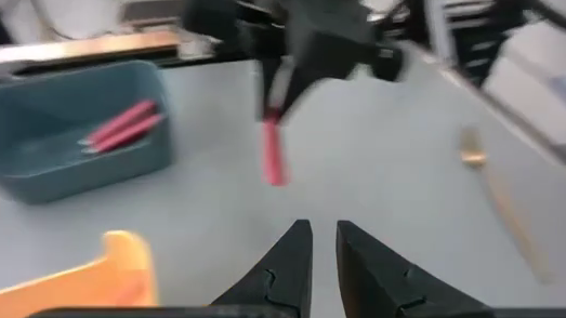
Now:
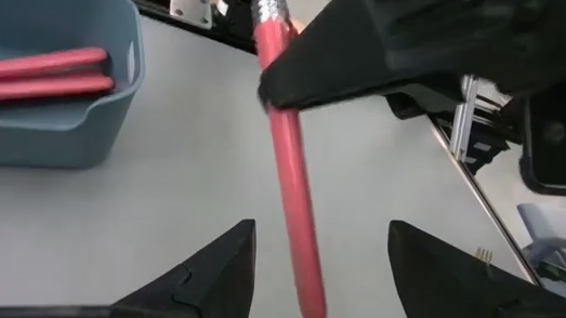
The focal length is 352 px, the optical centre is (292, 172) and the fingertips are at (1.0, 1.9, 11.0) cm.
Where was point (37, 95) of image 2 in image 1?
[129, 137]
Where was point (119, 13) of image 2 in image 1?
[149, 75]
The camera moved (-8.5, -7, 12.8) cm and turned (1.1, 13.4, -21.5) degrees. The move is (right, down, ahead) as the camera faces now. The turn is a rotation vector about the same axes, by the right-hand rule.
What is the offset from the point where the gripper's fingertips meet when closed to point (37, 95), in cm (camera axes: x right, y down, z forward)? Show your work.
Match in image 1: (129, 137)
Lens distortion: small
Corrected for the turn = (129, 137) rotated by (-1.1, -13.4, 21.5) degrees = (46, 57)
Parallax in y = 57 - 95 = -38 px
Pixels from centre = 57 - 172 = -115 px
Depth = (focal length * move down - pixels from centre * move ahead) / parallax = (352 * (-7) - (-115) * 12.8) / (-38) = (-2464 - (-1472)) / (-38) = -992 / (-38) = 26.1 cm
Right of the camera ≈ -19.2 cm
Down from the camera ≈ -5.8 cm
Offset = (right, down, depth) - fingertips = (-19.2, -5.8, 26.1) - (1.0, 1.9, 11.0) = (-20.2, -7.7, 15.1) cm
Between the fingers? no
